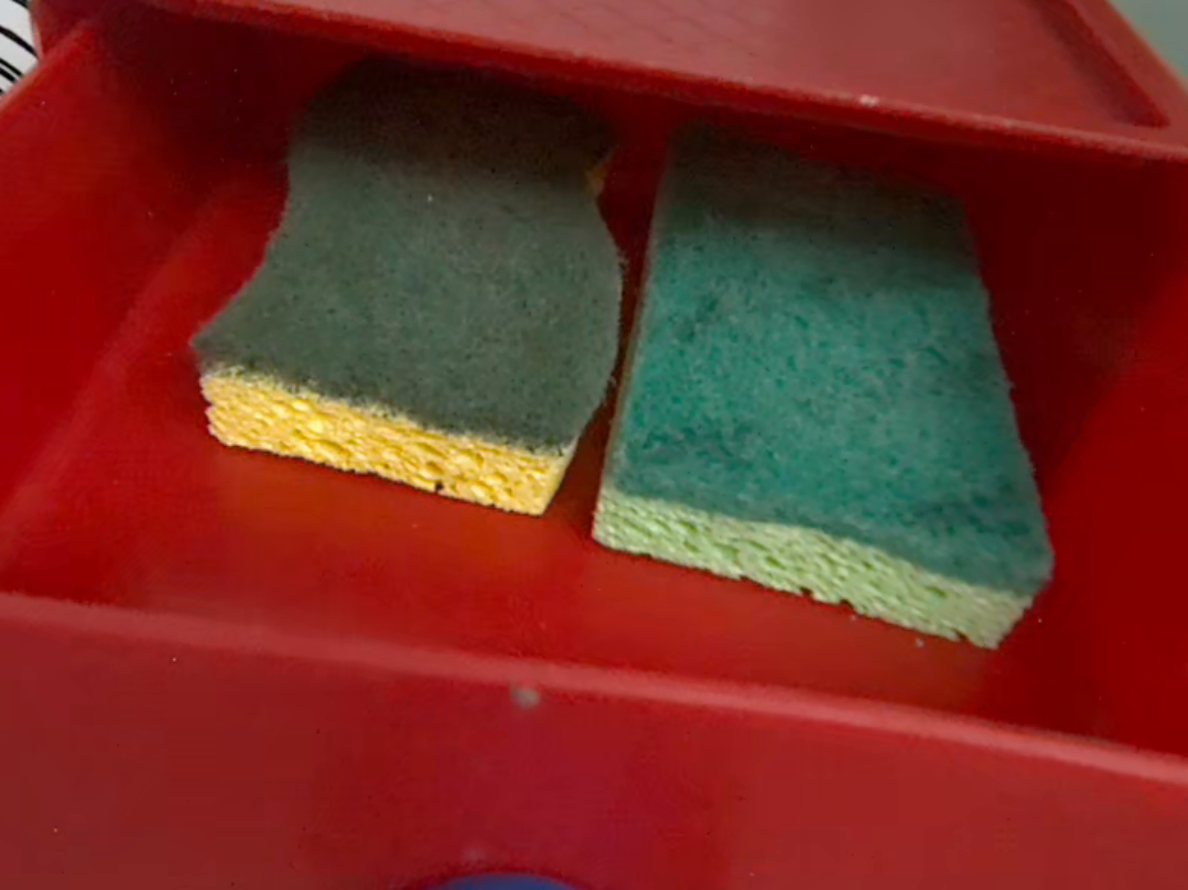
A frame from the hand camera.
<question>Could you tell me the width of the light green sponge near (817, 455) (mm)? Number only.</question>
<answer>67</answer>
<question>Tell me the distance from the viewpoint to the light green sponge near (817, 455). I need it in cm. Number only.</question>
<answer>16.9</answer>
